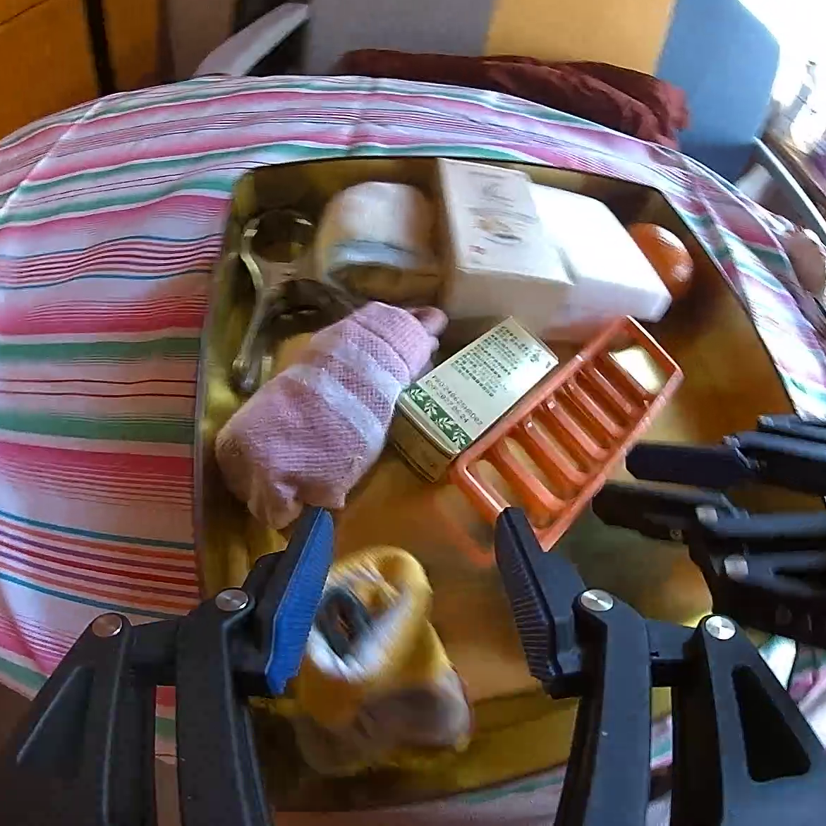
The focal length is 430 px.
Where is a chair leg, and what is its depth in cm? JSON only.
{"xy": [252, 44], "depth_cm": 44.1}
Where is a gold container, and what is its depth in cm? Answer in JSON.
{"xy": [226, 359], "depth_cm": 16.0}
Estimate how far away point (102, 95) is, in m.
0.61
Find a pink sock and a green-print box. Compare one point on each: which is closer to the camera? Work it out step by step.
Pink sock: pixel (325, 403), depth: about 14.0 cm
Green-print box: pixel (471, 389), depth: about 16.1 cm
Compare the depths: 14.0 < 16.1
Answer: pink sock
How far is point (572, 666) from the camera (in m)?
0.06
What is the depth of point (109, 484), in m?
0.16
